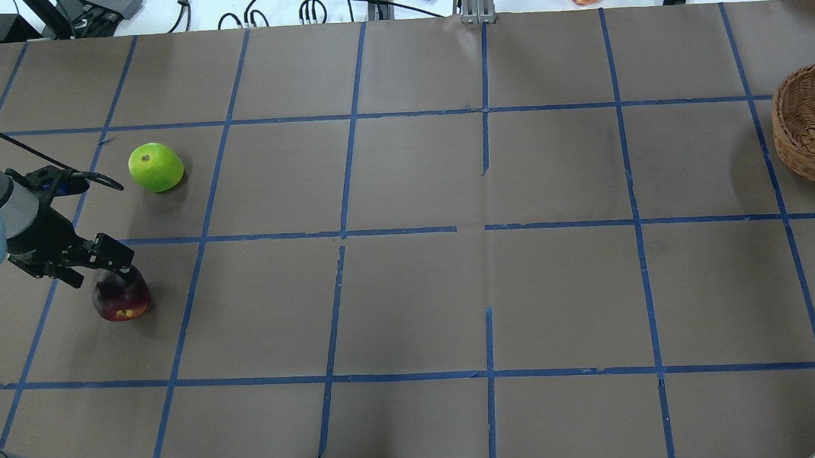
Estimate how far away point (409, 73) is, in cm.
103.3
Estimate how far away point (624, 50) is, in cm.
102.4
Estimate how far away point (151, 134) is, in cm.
100.1
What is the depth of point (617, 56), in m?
1.016
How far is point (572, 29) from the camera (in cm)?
104.7
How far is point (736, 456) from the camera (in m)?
0.722
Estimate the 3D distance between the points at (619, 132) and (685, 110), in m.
0.127
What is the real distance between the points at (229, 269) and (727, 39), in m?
1.000
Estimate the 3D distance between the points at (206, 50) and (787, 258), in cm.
114.8
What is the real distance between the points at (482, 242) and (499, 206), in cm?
7.4
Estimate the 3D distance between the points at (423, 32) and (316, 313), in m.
0.599
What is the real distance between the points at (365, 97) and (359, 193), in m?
0.206
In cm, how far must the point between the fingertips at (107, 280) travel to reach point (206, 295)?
14.2
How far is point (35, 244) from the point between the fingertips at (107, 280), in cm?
15.1
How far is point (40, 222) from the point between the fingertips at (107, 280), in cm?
15.2
